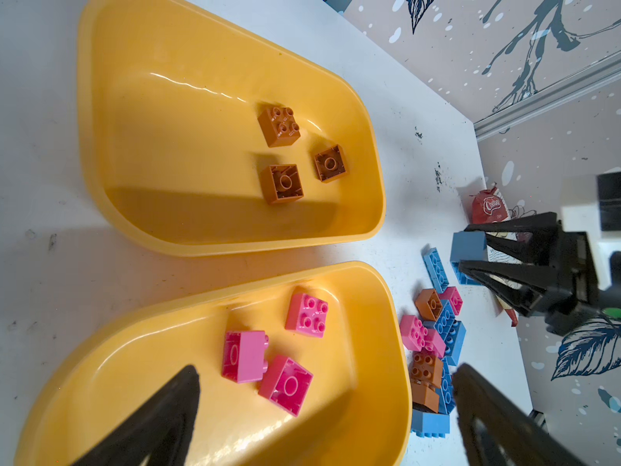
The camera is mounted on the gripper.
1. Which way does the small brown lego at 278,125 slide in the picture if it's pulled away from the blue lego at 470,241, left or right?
Left
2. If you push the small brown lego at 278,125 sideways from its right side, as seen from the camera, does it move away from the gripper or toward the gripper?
Away from the gripper
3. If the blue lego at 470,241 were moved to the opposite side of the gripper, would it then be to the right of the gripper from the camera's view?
No
